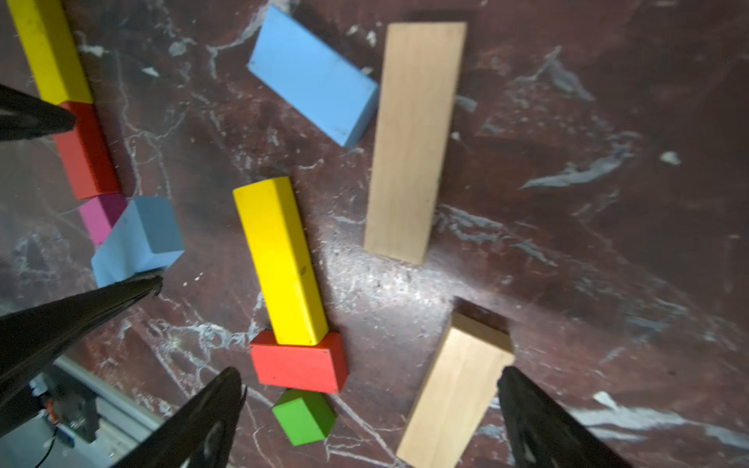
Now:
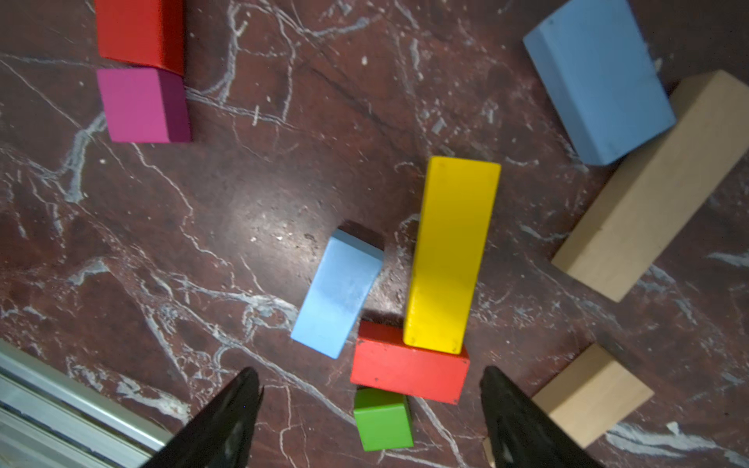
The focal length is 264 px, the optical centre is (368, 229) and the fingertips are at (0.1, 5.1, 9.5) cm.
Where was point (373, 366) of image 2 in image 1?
[267, 366]
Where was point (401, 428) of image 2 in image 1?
[309, 422]
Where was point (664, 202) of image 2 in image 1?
[407, 158]
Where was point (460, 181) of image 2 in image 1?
[255, 202]
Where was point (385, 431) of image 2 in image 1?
[300, 425]
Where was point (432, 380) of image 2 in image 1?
[309, 372]
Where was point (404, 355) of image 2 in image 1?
[282, 353]
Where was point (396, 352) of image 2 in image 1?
[275, 351]
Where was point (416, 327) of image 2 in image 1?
[278, 328]
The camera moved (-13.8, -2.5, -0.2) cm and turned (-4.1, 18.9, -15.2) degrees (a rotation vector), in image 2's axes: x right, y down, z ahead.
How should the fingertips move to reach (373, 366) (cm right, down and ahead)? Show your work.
Match in image 1: (267, 366)
Lens distortion: small
Without the rotation = (267, 366) rotated by (4.1, -18.9, 15.2) degrees = (114, 322)
Disparity in x = 114 - 373 = -259 px
Pixels from centre = 114 - 368 = -254 px
Depth = (focal length * move right - pixels from centre * move ahead) / disparity = (264 * (-13.8) - (-254) * (-0.2)) / (-259) = (-3643.2 - 50.8) / (-259) = -3694 / (-259) = 14.3 cm
Right of the camera ~ 0.3 cm
Down from the camera ~ 6.8 cm
Offset = (right, down, depth) - fingertips = (0.3, 6.8, 14.3) - (0.1, 5.1, 9.5) = (0.2, 1.7, 4.8) cm
Between the fingers? no
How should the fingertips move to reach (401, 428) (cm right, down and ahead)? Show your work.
Match in image 1: (309, 422)
Lens distortion: small
Without the rotation = (309, 422) rotated by (4.1, -18.9, 15.2) degrees = (157, 388)
Disparity in x = 157 - 401 = -244 px
Pixels from centre = 157 - 368 = -211 px
Depth = (focal length * move right - pixels from centre * move ahead) / disparity = (264 * (-13.8) - (-211) * (-0.2)) / (-244) = (-3643.2 - 42.2) / (-244) = -3685.4 / (-244) = 15.1 cm
Right of the camera ~ 1.9 cm
Down from the camera ~ 10.7 cm
Offset = (right, down, depth) - fingertips = (1.9, 10.7, 15.1) - (0.1, 5.1, 9.5) = (1.8, 5.6, 5.6) cm
Between the fingers? no
